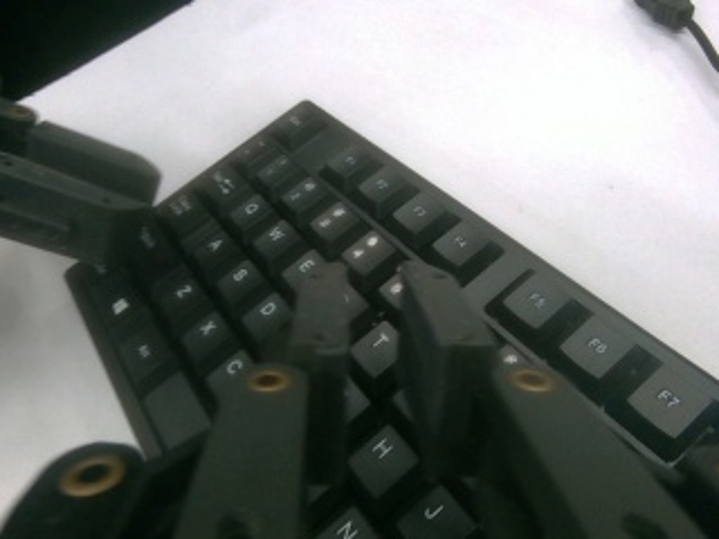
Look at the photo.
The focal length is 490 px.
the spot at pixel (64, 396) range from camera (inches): 7
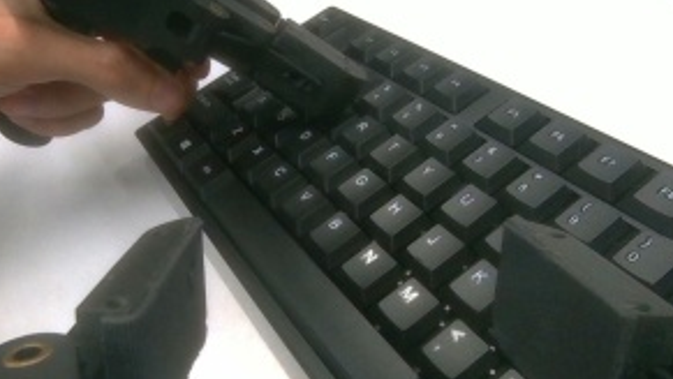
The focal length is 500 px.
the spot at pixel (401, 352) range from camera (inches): 6
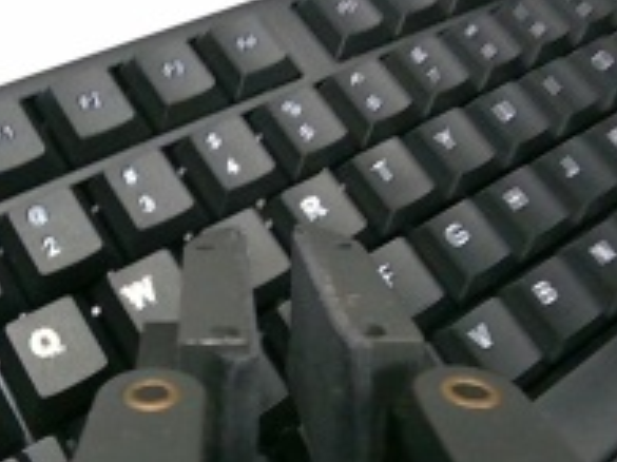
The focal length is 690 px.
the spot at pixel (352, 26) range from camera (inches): 6
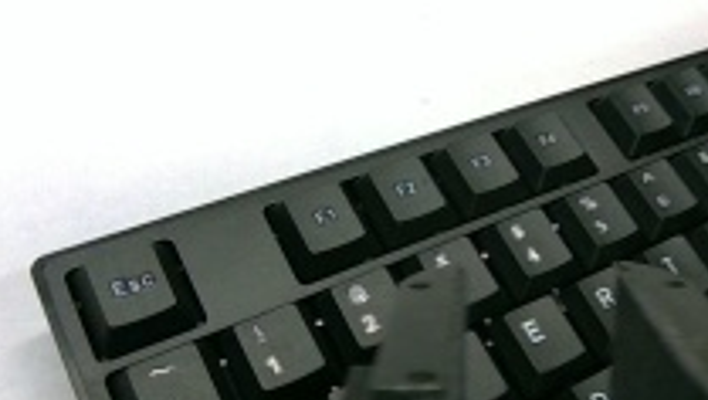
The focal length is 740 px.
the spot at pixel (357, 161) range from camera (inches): 6
